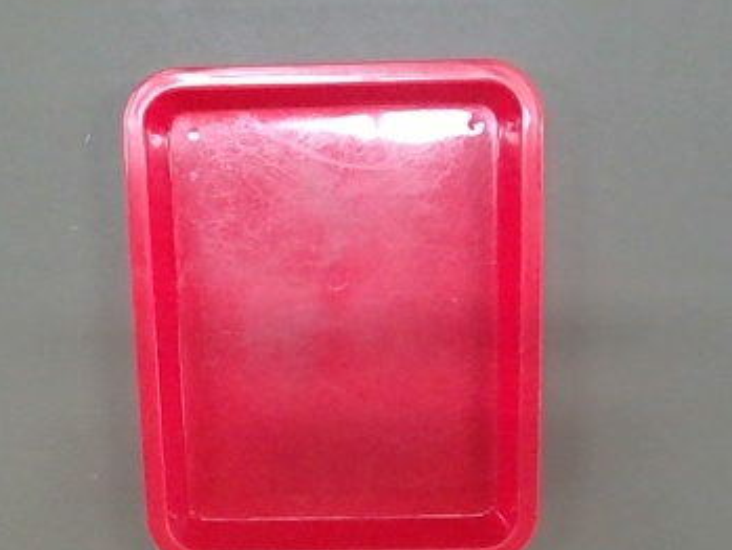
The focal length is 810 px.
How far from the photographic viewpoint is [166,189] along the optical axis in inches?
21.20

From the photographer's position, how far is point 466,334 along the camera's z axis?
1.822ft

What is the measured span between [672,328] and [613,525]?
0.478 feet

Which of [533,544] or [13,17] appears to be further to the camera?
[533,544]

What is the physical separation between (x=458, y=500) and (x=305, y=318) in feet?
0.551

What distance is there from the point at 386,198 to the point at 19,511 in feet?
1.125

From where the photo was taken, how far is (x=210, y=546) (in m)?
0.546

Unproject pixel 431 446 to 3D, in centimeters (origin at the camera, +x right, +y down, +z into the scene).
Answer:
(4.5, 11.9, 56.3)

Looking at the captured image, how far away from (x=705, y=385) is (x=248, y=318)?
0.318 metres

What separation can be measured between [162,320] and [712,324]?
1.218ft

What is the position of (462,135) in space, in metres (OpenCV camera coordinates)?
(0.063, -0.091, 0.540)

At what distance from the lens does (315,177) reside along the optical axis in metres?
0.542

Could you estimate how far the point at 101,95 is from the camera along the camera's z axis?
53.7 cm

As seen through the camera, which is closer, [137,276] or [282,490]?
[137,276]

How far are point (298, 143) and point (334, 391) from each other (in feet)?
0.556

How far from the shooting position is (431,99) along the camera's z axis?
0.532 metres

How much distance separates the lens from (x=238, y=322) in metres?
0.552

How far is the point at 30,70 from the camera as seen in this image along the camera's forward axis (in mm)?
534

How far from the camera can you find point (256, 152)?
540 millimetres

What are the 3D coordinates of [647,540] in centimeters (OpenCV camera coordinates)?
(19.9, 18.9, 57.5)

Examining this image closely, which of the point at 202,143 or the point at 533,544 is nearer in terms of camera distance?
the point at 202,143
